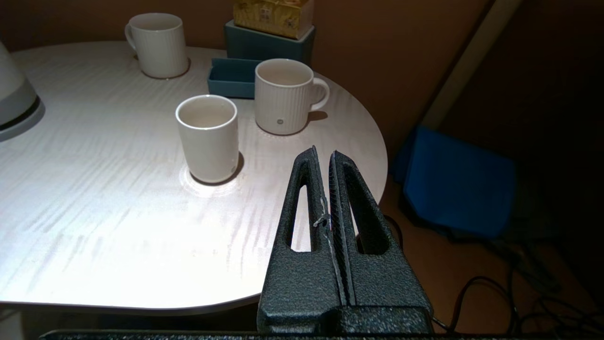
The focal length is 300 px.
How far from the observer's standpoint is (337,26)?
2.229 feet

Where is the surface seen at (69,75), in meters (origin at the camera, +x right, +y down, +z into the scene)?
(-0.452, -0.181, 0.575)

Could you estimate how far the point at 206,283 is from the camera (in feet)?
1.032

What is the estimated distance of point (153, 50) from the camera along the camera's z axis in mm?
559

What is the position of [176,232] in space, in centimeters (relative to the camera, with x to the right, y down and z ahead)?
(-15.1, 7.4, 35.6)

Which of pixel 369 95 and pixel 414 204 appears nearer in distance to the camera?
pixel 414 204

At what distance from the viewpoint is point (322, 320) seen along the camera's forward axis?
0.231 ft

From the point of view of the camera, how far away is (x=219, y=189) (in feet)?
1.340

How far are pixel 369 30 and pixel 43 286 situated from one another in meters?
0.710

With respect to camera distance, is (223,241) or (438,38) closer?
(223,241)

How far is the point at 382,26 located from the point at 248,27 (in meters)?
0.302

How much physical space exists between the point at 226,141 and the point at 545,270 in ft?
2.488

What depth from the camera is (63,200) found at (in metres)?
0.372

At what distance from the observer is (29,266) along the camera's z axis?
0.308m

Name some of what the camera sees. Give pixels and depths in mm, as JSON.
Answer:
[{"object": "table", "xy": [118, 212], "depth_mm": 368}]

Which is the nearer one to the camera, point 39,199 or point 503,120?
point 39,199

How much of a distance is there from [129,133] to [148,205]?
162 mm

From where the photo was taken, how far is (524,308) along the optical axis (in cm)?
61.3
